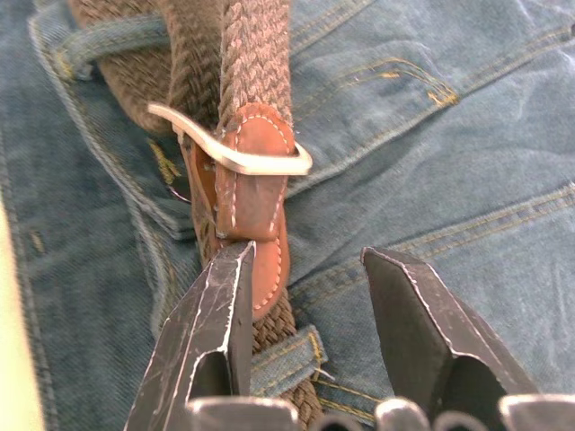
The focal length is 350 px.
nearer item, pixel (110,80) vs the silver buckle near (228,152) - the silver buckle near (228,152)
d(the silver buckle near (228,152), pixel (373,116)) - 114 mm
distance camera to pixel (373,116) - 185 mm
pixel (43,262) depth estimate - 130 mm
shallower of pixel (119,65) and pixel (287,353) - pixel (287,353)
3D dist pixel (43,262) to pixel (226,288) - 98 mm
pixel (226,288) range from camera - 71 mm
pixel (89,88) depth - 155 mm
